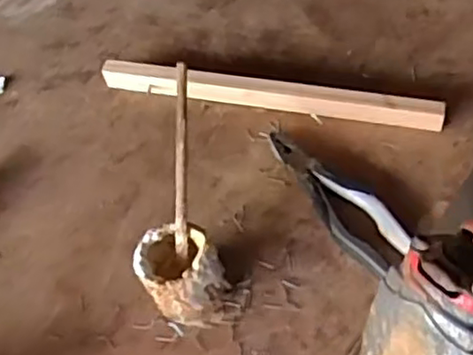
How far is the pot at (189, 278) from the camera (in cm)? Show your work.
Opposite edges: (163, 224), (208, 326)
Physical size ≈ 9.8 cm
Size in pixels = √((208 − 163)² + (326 − 224)²) = 111 px
Focal length ≈ 660 px
Depth = focal length × physical size ÷ size in pixels = 660 × 9.8 ÷ 111 = 58.3 cm
